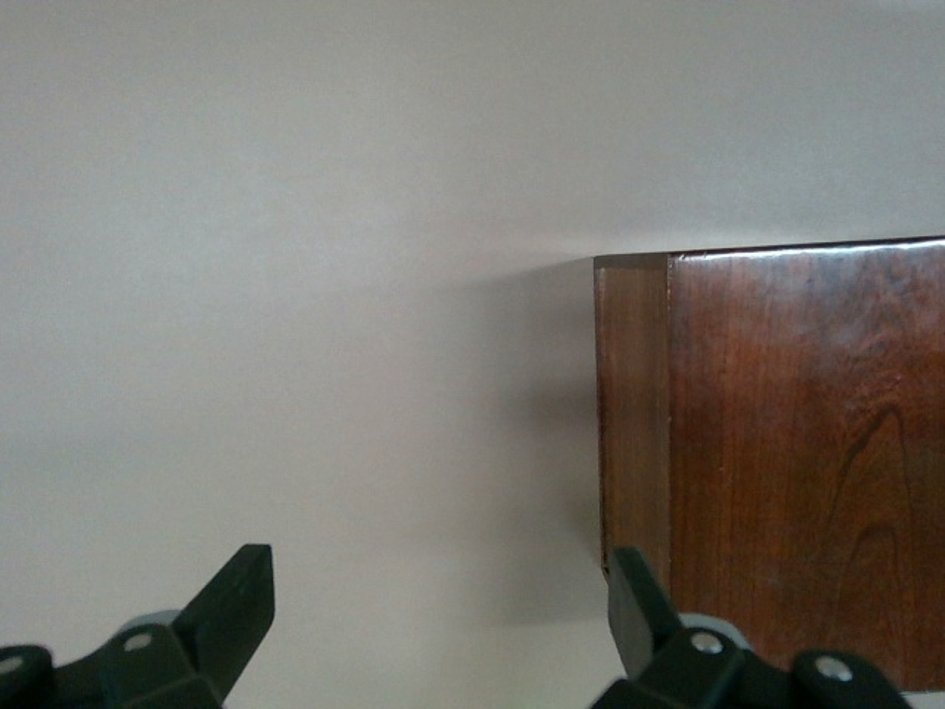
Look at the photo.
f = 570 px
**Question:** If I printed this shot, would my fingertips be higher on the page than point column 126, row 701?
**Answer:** yes

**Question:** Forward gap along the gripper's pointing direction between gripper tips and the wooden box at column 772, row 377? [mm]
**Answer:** around 231 mm

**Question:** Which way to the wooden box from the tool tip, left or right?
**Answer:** right

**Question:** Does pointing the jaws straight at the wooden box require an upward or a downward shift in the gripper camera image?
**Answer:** up

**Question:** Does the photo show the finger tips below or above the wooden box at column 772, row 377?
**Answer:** below

